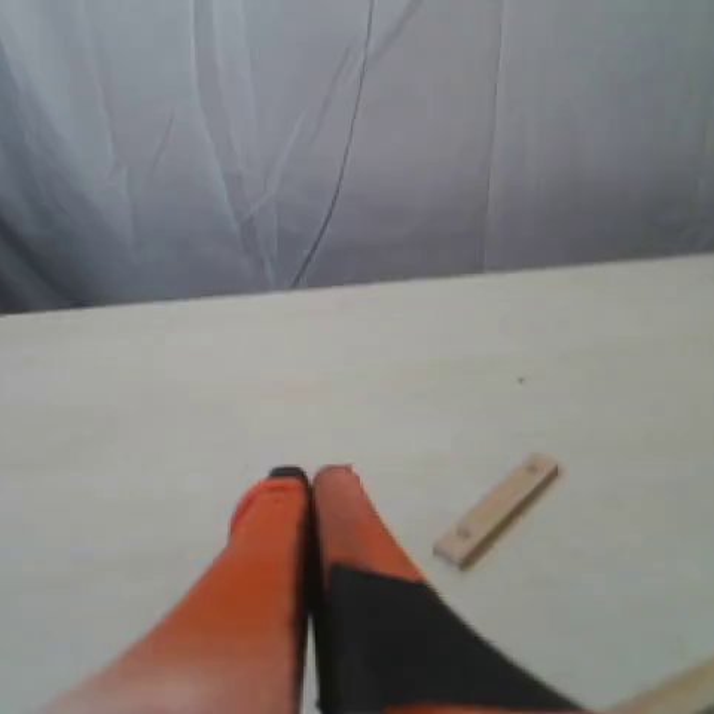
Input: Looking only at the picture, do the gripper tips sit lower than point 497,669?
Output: No.
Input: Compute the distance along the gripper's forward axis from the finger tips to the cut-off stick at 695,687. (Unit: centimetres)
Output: Around 14.5 cm to go.
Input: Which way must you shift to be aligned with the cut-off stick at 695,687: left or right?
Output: Hmm, right.
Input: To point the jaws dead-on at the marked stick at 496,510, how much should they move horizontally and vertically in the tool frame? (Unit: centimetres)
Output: The alignment correction needed for the marked stick at 496,510 in the gripper's own frame is 10.7 cm right and 17.6 cm down.
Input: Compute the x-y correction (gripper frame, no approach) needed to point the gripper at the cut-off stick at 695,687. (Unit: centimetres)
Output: The gripper should go 16.8 cm right and 18.9 cm down.
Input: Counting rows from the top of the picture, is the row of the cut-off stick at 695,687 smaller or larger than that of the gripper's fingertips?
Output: The row number is larger for the cut-off stick at 695,687.
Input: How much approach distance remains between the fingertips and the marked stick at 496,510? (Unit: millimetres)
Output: Roughly 256 mm.
